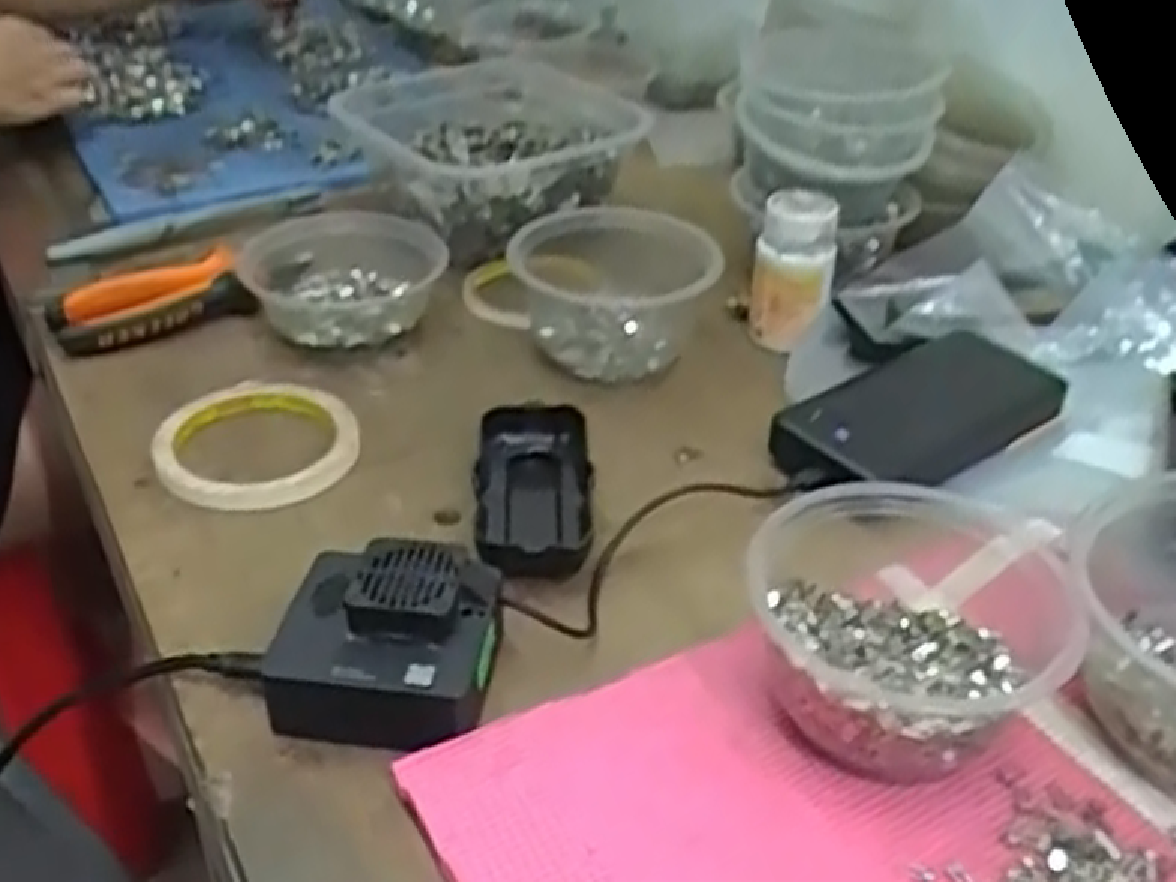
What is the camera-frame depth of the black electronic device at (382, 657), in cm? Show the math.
Edges: (269, 645), (499, 643)
True size across the view ~ 8.9 cm
Size in the image = sqrt((499 - 269)**2 + (645 - 643)**2) = 230 px
Focal length ~ 1210 px
Distance from the camera = focal length * true size / size in the image = 1210 * 8.9 / 230 = 46.8 cm
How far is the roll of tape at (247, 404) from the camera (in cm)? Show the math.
Edges: (150, 446), (360, 446)
True size across the view ~ 10.5 cm
Size in the image = 360 - 150 = 210 px
Distance from the camera = focal length * true size / size in the image = 1210 * 10.5 / 210 = 60.5 cm
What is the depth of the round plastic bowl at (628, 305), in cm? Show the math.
Edges: (507, 264), (724, 264)
True size across the view ~ 12.5 cm
Size in the image = 724 - 507 = 217 px
Distance from the camera = focal length * true size / size in the image = 1210 * 12.5 / 217 = 69.7 cm
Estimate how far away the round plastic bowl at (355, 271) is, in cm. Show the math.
Edges: (236, 262), (448, 262)
True size across the view ~ 12.5 cm
Size in the image = 448 - 236 = 212 px
Distance from the camera = focal length * true size / size in the image = 1210 * 12.5 / 212 = 71.3 cm
